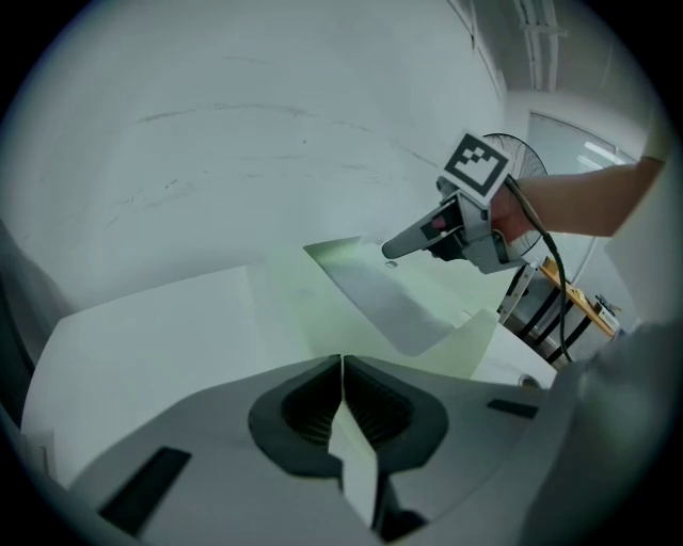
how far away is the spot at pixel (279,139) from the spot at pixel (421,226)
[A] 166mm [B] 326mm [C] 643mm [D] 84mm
B
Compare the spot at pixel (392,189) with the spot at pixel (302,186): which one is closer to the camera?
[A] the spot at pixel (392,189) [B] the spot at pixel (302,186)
B
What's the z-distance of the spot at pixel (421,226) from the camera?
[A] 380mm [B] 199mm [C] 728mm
B
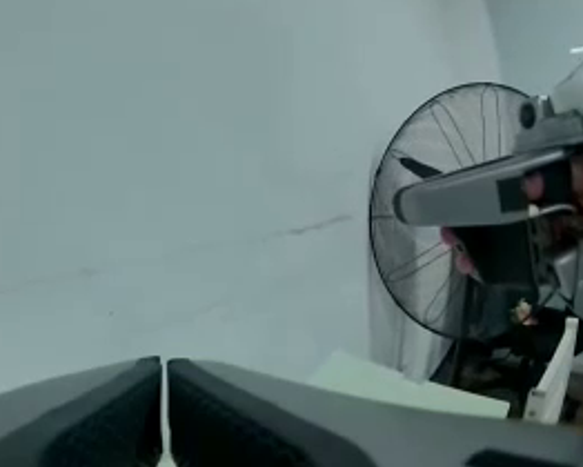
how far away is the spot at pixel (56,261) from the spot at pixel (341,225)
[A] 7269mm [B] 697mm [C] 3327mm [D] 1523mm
B
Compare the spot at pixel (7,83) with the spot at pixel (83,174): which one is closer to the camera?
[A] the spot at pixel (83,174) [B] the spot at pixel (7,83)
B
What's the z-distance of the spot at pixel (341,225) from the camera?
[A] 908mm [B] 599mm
A
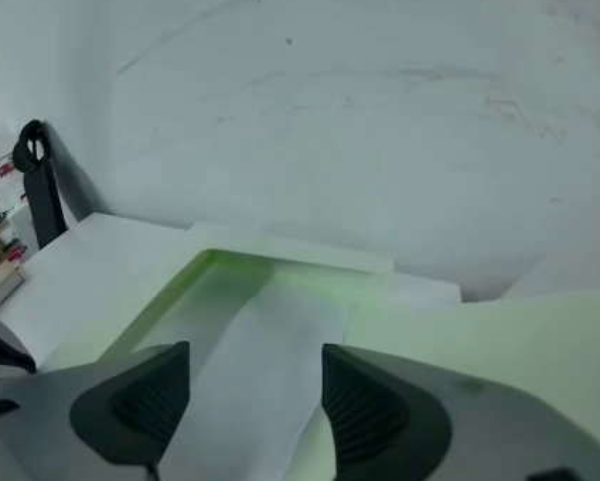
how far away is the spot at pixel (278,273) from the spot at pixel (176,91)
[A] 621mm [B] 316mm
B
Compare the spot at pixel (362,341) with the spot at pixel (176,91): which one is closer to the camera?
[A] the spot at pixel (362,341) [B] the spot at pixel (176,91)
A
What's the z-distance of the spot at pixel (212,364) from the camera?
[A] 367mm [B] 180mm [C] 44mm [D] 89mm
B
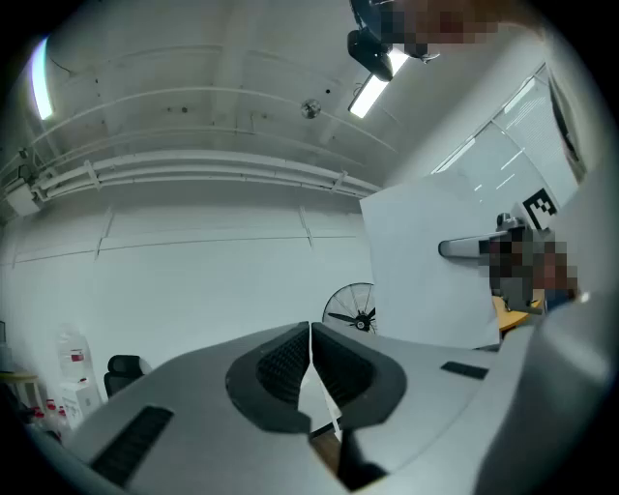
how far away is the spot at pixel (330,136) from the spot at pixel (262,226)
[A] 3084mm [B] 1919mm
B
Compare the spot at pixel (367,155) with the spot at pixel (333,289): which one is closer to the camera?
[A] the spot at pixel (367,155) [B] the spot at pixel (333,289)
B
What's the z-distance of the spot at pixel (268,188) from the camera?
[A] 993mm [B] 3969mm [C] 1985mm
C
